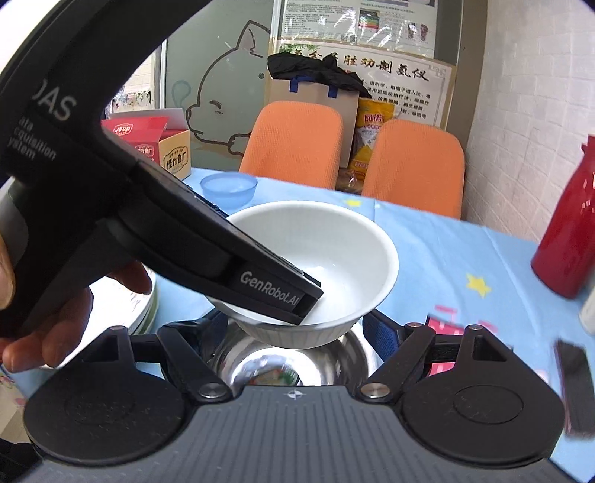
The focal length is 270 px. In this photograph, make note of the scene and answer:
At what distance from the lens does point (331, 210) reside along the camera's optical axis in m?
0.160

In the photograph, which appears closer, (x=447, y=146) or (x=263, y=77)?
(x=447, y=146)

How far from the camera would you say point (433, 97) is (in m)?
1.119

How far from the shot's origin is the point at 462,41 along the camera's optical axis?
0.902 meters

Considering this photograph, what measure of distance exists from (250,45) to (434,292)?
1.543m

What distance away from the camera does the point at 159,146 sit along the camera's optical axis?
0.443m

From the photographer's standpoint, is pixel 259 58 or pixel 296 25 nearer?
pixel 296 25

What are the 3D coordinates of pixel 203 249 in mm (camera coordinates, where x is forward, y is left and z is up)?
(79, 27, -2)

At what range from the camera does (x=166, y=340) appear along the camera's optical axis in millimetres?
77

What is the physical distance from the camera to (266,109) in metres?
0.966

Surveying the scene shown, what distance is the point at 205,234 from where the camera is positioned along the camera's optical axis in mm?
77

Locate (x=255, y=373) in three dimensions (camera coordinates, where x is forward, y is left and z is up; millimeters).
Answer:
(214, 35, -110)

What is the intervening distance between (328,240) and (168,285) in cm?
21.6

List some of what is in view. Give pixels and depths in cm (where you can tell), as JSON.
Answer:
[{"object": "steel bowl", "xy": [282, 360]}, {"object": "white bowl", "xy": [334, 253], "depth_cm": 16.2}]

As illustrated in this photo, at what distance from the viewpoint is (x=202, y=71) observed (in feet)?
4.554

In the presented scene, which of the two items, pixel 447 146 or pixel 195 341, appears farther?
pixel 447 146

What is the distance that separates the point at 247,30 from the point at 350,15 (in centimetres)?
57.1

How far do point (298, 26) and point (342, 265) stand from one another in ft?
4.824
